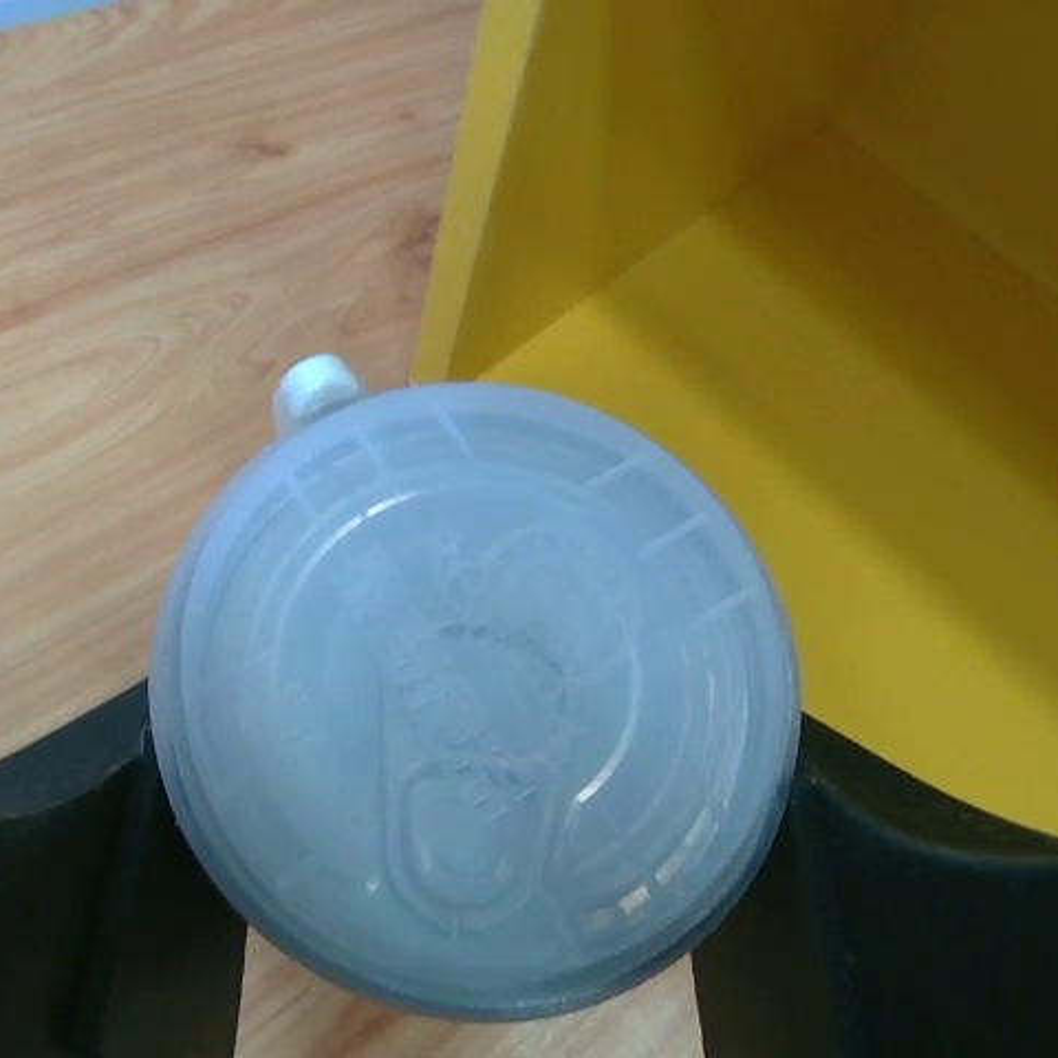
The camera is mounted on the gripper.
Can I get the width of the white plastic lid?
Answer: 0.068 m
